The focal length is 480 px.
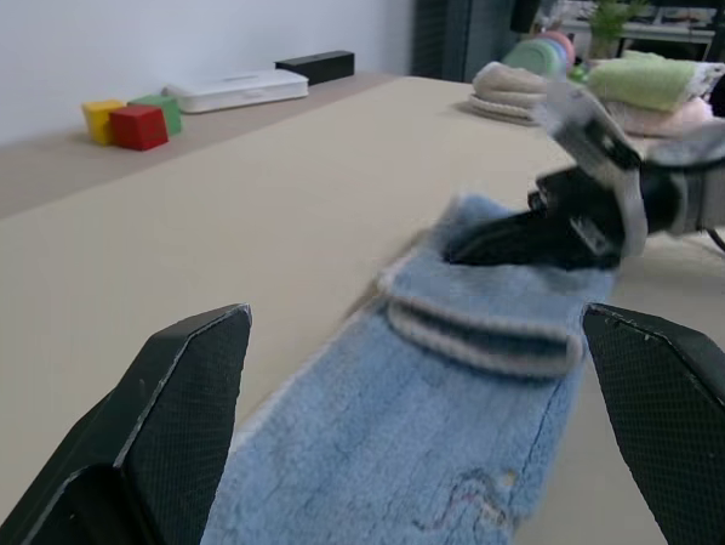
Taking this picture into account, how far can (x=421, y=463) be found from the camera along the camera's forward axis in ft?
0.577

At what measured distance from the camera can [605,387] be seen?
3.59 inches

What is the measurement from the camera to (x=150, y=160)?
484 millimetres

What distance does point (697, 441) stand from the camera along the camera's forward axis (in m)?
0.065

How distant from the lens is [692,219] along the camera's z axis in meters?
0.287

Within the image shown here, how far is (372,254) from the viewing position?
32.3cm

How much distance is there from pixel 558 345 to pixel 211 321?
17.6cm

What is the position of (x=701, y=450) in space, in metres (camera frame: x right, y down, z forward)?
(0.047, 0.025, 0.065)

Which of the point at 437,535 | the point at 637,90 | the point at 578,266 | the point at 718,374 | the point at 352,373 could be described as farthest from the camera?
the point at 637,90

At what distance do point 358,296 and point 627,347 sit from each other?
20.3cm

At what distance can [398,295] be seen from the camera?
0.250 metres

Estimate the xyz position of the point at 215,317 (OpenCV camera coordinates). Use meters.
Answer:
(-0.028, 0.009, 0.090)

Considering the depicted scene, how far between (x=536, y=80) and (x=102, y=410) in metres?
0.724

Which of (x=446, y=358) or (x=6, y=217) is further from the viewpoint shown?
(x=6, y=217)

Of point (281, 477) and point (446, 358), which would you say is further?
point (446, 358)

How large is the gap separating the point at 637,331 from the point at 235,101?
67.2 centimetres

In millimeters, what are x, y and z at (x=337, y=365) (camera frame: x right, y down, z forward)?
(-12, 43, 221)

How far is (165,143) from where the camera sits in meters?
0.534

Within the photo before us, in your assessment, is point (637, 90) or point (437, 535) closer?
point (437, 535)

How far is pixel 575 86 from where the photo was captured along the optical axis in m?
0.250

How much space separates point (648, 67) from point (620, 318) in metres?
0.635

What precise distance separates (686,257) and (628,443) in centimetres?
30.4

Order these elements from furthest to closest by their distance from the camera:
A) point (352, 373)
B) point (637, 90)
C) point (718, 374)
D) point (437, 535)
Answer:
point (637, 90) → point (352, 373) → point (437, 535) → point (718, 374)
